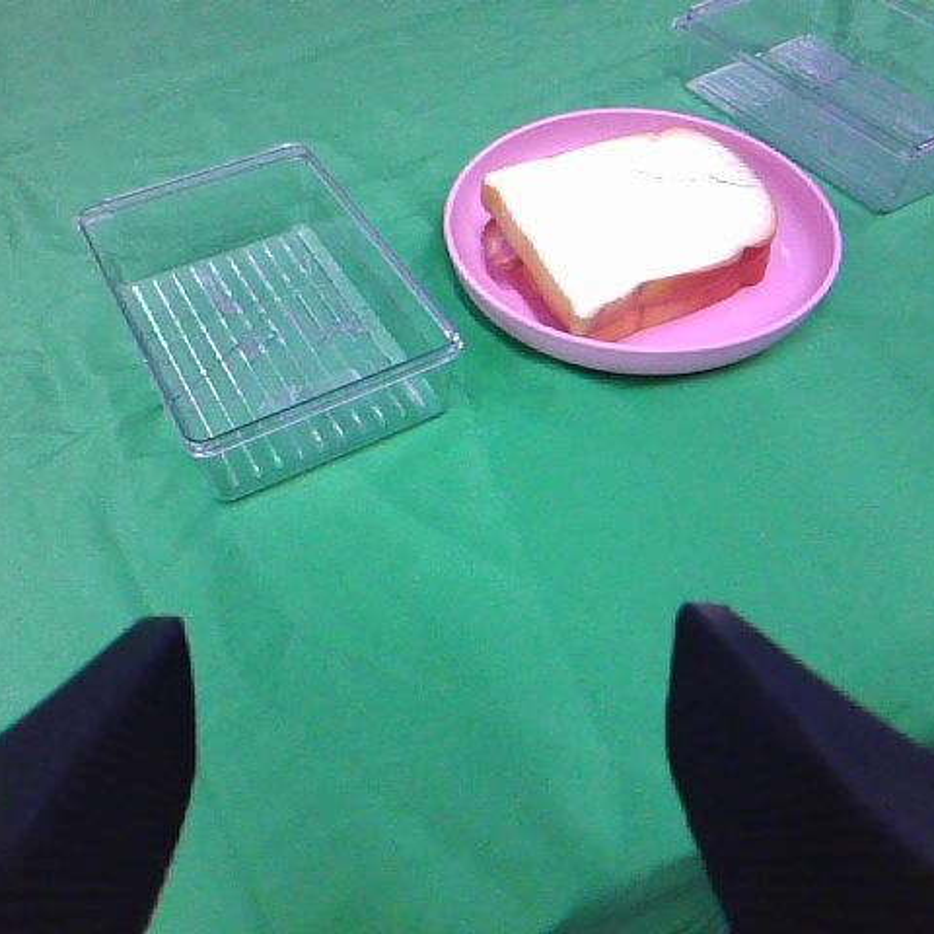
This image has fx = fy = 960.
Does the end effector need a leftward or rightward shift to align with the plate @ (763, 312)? right
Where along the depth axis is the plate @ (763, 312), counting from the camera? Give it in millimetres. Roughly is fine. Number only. 508
